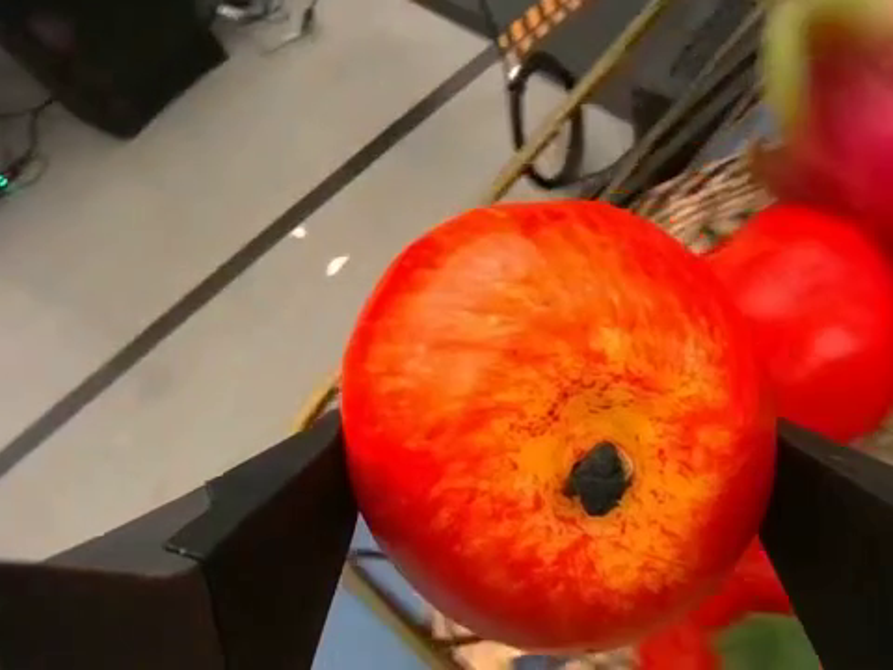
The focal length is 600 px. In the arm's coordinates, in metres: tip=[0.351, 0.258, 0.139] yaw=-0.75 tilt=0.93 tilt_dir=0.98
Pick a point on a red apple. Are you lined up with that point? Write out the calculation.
Red apple: pixel (559, 419)
Where the gripper would land if lowered straight down: (551, 445)
Offset right in the image ≈ 0.005 m
Offset up in the image ≈ -0.008 m, ignoring height (the point only appears above the landing spot because of the viewpoint)
Image right, in the arm's axes = (cos(yaw), sin(yaw)) = (cos(-0.75), sin(-0.75)) = (0.732, -0.682)
Image up, in the arm's axes = (-sin(yaw), cos(yaw)) = (0.682, 0.732)
Move = offset right × image right + offset up × image up = 0.005 × (0.732, -0.682) + (-0.008) × (0.682, 0.732) = (-0.002, -0.009) m
Target = tip + move = (0.351, 0.258) + (-0.002, -0.009) = (0.349, 0.249) m
Distance to move = √((-0.002)² + (-0.009)²) = 0.009 m
Lined up (within 0.02 m)? 0.009 < 0.02, so yes
